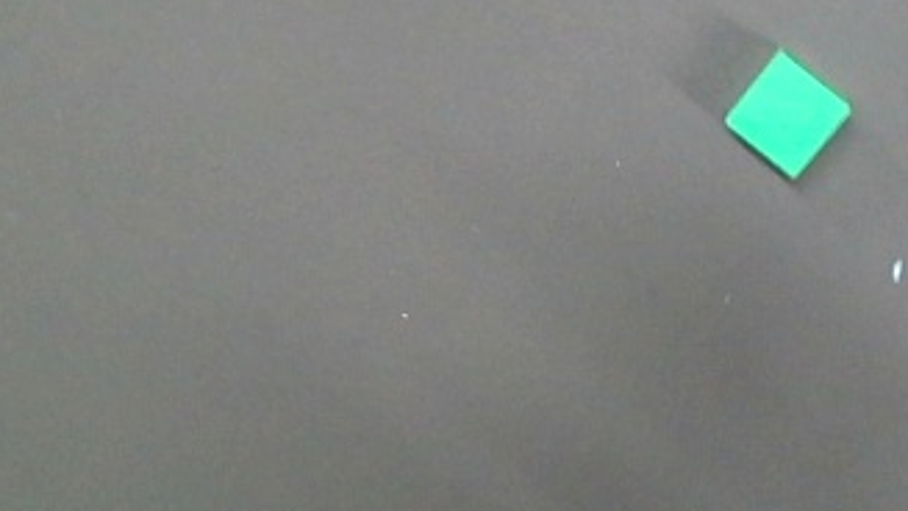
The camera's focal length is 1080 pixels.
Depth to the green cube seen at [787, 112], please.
Approx. 17.3 in.
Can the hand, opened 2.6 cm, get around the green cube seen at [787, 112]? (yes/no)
No.
